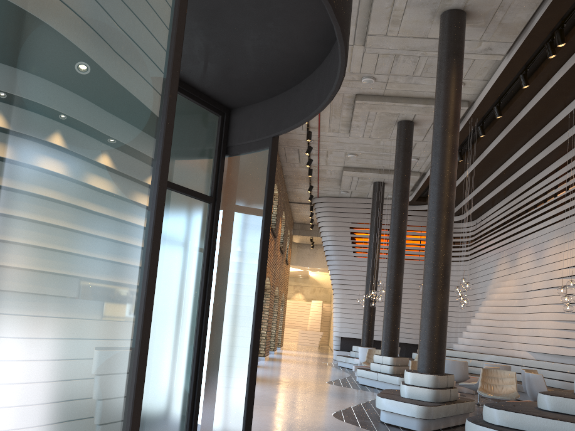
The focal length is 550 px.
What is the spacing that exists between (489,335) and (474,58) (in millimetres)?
7571

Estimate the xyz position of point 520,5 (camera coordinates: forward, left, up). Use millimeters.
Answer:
(8257, -3325, 2968)

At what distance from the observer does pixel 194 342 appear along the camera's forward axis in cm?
374

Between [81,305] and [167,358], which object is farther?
[167,358]

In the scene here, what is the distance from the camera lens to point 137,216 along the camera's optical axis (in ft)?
4.55

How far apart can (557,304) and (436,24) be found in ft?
21.8

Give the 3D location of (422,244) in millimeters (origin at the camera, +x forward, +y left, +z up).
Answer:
(20253, -4945, -1063)

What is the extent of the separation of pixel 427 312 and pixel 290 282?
112 feet

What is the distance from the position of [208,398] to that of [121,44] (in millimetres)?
2866

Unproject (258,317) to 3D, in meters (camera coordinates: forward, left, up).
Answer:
(3.55, 0.19, -0.66)

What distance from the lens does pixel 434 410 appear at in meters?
6.82

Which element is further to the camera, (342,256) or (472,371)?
(342,256)

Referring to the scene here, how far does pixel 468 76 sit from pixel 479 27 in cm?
196

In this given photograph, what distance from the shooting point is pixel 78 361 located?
4.13 ft

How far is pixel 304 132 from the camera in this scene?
572 inches

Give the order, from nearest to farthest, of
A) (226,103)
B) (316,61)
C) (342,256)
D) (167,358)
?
(316,61) < (167,358) < (226,103) < (342,256)

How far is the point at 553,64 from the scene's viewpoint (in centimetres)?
966

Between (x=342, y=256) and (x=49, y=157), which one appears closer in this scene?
(x=49, y=157)

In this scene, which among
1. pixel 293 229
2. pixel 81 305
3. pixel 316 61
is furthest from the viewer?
pixel 293 229

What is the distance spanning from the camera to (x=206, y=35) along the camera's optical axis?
3095 millimetres

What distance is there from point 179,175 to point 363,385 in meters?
9.65

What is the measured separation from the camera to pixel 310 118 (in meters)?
3.38

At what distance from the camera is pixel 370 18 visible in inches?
350
